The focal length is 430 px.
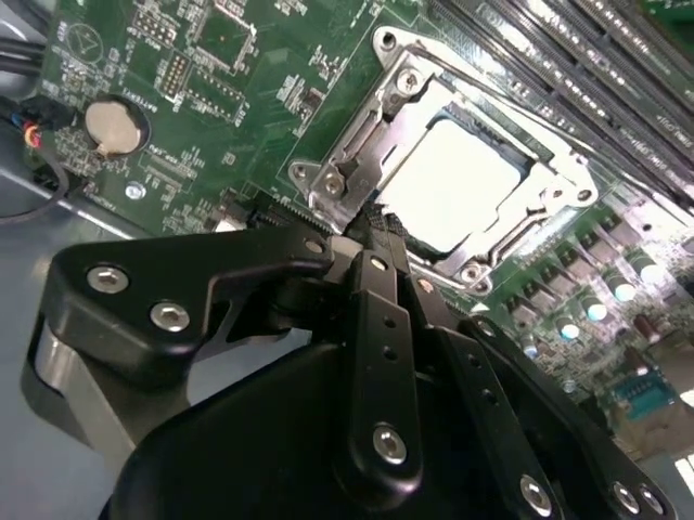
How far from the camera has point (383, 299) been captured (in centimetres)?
10.0

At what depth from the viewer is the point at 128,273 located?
74 mm

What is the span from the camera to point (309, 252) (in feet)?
0.35

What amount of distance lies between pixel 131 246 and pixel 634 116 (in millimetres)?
160

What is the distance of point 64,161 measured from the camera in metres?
0.17

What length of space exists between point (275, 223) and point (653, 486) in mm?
142

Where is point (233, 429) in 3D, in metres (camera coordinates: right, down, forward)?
(-0.016, 0.025, 0.062)

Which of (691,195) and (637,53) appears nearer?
(637,53)

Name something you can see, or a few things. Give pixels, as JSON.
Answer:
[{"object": "big square window", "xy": [453, 186]}]

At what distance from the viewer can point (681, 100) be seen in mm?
140

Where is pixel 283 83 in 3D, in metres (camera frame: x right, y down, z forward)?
(-0.021, -0.060, 0.149)

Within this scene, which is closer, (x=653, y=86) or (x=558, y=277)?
(x=653, y=86)

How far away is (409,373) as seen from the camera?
3.15 inches

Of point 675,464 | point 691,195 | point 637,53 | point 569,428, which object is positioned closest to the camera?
point 569,428

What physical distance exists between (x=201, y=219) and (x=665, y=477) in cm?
23.9

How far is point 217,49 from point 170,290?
0.338 ft

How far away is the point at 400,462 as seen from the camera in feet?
0.20

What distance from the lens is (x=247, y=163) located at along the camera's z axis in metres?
0.17
